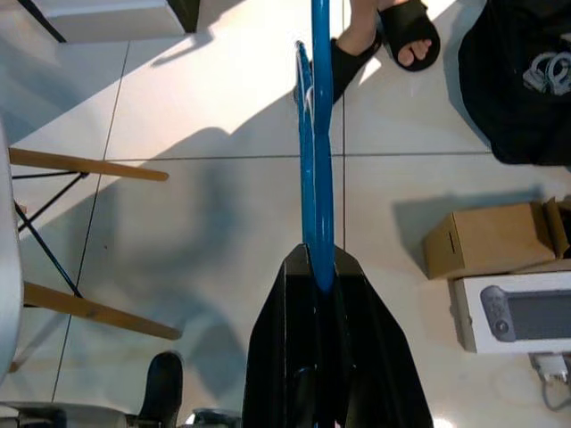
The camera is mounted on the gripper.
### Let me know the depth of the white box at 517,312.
Depth: 57.4 centimeters.

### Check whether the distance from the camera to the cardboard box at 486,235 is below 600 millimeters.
Yes

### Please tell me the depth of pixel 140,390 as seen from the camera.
Pixel 140,390 sits about 67.7 centimeters away.

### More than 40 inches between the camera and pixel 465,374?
No

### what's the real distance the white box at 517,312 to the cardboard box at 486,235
Straight line: 18.3 centimeters.

